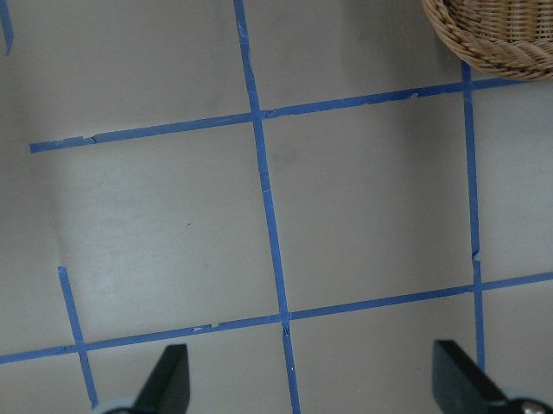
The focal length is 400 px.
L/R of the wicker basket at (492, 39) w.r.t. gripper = Right
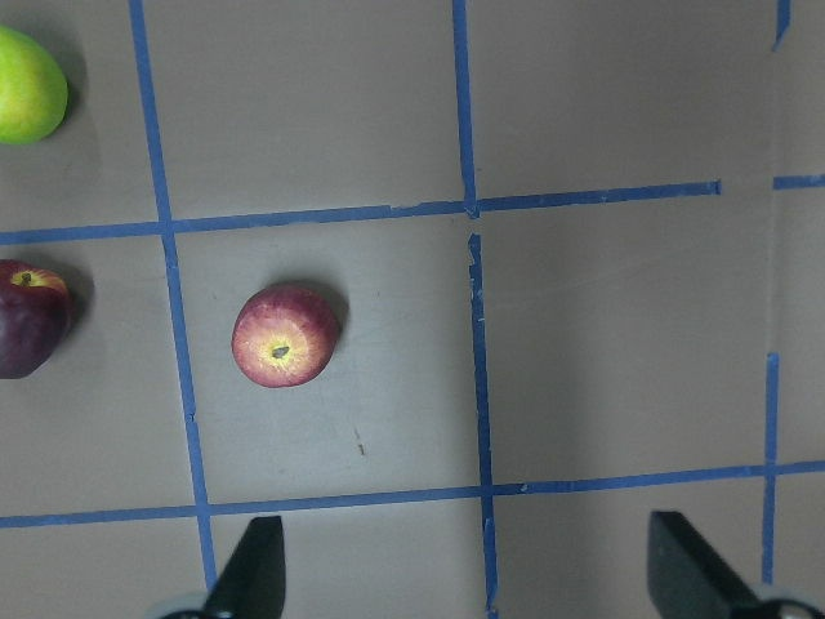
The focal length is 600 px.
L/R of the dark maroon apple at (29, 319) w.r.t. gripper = Left
